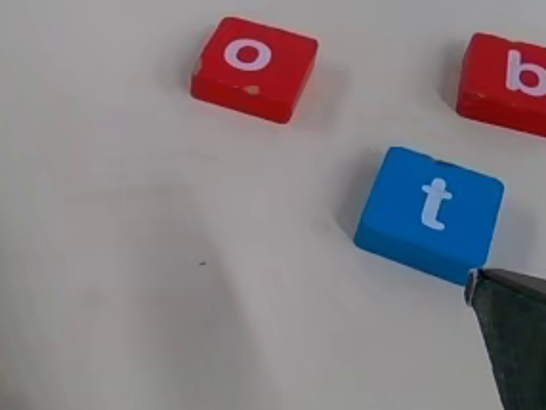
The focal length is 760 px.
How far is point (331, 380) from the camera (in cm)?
17.2
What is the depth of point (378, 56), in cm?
23.6
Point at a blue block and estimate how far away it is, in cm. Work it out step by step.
Pixel: (430, 208)
Opposite edges: (371, 193), (492, 237)
Apparent size = √((492 − 371)² + (237 − 193)²) = 129 px
True size ≈ 3.0 cm
Distance from the camera = focal length × true size / apparent size = 760 × 3.0 / 129 = 17.7 cm
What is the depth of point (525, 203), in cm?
20.2
